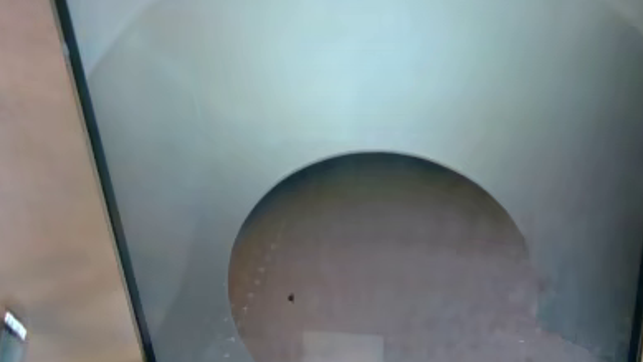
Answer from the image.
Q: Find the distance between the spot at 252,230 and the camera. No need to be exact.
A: 78 mm
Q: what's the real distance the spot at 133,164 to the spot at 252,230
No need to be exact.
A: 18 mm
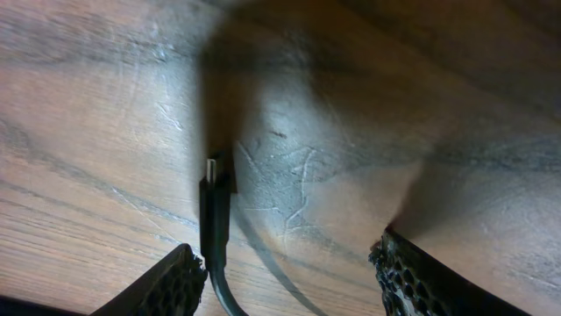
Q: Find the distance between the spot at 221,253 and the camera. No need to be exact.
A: 91 mm
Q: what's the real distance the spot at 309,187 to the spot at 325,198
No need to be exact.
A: 7 mm
